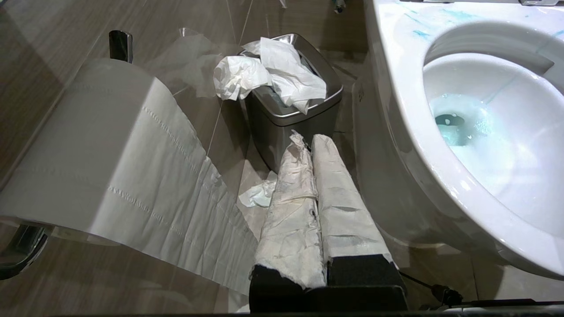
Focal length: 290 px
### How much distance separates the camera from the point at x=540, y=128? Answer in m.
The depth is 0.522 m.

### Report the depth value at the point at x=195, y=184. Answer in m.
0.253 m from the camera.

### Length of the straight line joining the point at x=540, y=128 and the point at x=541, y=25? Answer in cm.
The distance is about 18.4 cm.

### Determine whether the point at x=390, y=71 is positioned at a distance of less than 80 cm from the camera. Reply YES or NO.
YES

